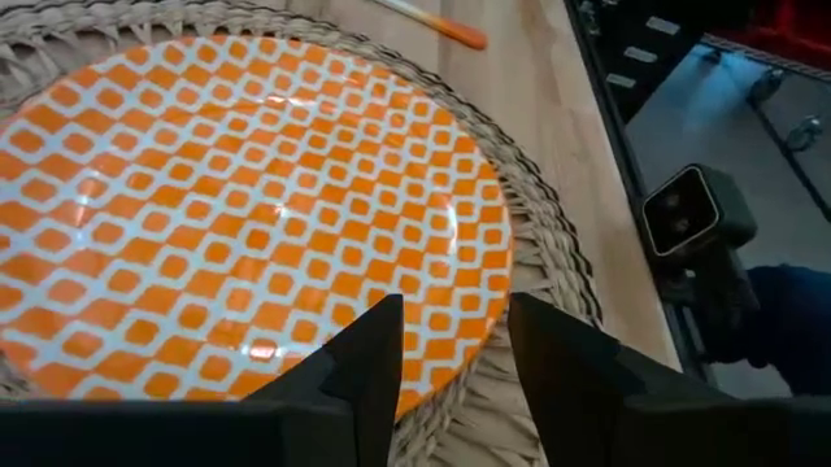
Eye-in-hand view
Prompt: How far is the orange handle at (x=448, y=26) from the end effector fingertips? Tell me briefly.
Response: About 31.7cm from the orange handle at (x=448, y=26).

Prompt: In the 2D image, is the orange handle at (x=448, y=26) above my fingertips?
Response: Yes.

